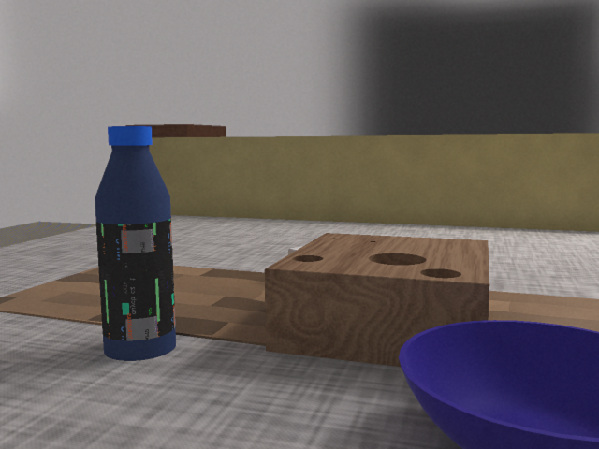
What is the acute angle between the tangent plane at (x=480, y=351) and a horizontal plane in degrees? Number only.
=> 59
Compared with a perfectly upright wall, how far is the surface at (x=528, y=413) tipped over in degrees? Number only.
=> 88
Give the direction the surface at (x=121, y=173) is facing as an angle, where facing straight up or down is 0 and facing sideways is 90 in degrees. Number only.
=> 68
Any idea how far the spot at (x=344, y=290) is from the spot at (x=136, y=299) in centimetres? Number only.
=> 14.6
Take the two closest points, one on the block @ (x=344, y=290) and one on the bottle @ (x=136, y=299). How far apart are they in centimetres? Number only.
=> 7.0
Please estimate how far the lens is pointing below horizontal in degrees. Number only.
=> 8
